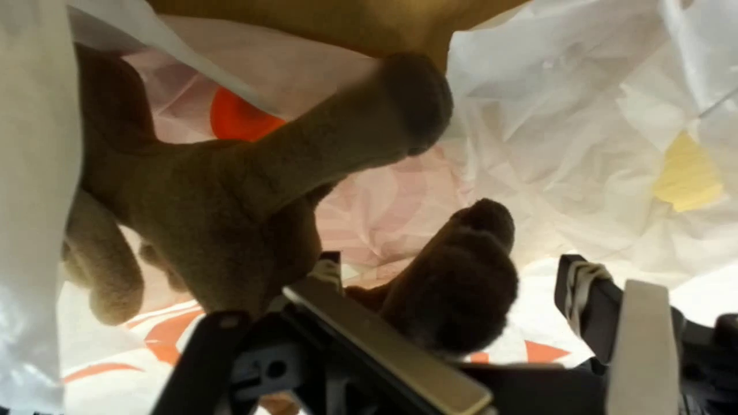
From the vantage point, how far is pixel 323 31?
0.643 feet

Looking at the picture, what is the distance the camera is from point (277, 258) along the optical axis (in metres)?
0.143

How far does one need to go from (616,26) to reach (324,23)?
0.426 feet

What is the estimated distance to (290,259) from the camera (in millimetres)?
145

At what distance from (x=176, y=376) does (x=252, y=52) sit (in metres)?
0.153

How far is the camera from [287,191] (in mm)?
131

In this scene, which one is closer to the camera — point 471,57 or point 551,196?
point 471,57

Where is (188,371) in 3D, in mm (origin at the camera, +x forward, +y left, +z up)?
(85, 37, -32)

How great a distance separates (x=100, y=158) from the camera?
13.8cm

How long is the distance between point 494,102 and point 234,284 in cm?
16.4

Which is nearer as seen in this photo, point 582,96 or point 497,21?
point 497,21

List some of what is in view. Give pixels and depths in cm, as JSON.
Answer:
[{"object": "toy moose", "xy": [219, 208], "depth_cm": 13.1}]

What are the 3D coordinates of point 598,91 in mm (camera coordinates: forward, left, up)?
(222, -119, 62)

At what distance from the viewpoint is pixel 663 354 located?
9.0 centimetres

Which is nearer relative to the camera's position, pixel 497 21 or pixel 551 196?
pixel 497 21

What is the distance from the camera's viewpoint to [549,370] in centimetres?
9.3

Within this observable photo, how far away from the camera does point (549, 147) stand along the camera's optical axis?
0.255 meters

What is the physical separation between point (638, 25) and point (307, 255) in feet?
0.574
